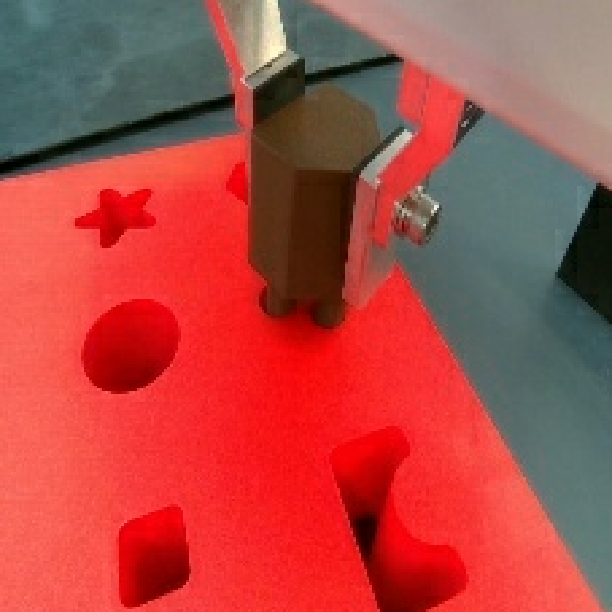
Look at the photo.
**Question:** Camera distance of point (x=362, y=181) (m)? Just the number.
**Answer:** 0.112

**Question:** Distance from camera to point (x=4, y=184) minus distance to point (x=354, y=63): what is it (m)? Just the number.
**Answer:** -0.216

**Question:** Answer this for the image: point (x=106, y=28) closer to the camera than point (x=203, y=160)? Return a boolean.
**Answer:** false

